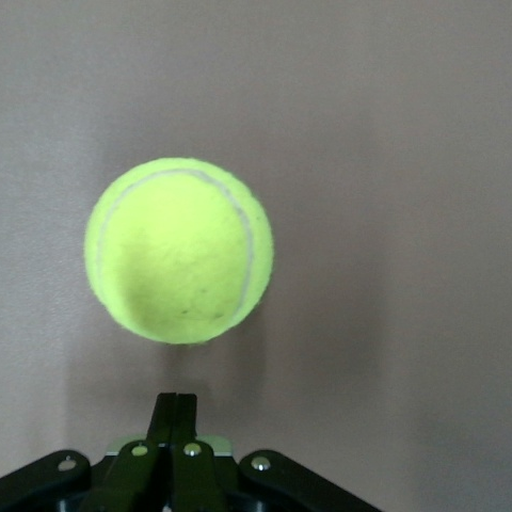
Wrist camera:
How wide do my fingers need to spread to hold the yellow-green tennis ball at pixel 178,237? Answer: Roughly 2.5 inches.
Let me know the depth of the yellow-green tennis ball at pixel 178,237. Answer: I'd say 5.0 inches.
